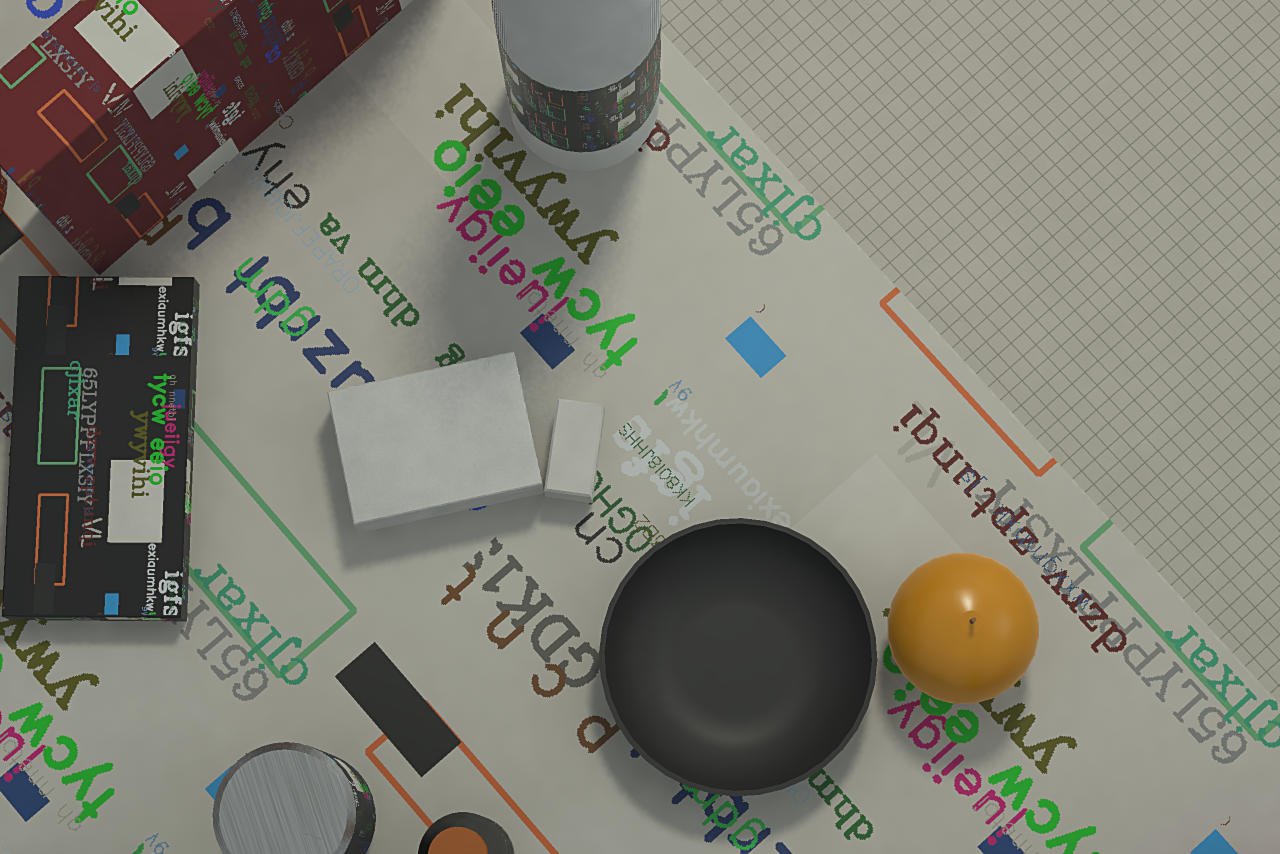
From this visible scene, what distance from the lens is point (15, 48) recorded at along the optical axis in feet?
4.97

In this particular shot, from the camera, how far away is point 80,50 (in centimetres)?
131.2

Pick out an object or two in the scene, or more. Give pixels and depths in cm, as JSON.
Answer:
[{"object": "box", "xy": [101, 449], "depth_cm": 145.3}, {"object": "block", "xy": [574, 450], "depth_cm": 144.9}]

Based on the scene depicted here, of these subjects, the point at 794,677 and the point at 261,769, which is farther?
the point at 794,677

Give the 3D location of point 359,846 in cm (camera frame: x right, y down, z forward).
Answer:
(-15.0, 22.4, 138.4)

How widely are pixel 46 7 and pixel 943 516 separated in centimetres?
60.2

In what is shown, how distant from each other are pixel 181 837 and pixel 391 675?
0.15 meters

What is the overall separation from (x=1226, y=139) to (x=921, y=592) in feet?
3.37

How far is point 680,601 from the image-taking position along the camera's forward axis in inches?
57.22

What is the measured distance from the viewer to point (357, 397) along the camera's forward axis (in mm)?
1444

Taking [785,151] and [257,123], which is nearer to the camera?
[257,123]

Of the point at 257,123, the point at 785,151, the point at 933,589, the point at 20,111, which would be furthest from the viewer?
the point at 785,151

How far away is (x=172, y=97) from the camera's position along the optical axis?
135.8 centimetres

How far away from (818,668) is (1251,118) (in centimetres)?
104.0

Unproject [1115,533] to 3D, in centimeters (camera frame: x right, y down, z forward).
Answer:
(26.9, 6.0, 146.6)

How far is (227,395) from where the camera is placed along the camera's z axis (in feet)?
4.86

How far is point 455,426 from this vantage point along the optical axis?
4.727 feet

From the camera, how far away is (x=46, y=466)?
1452mm
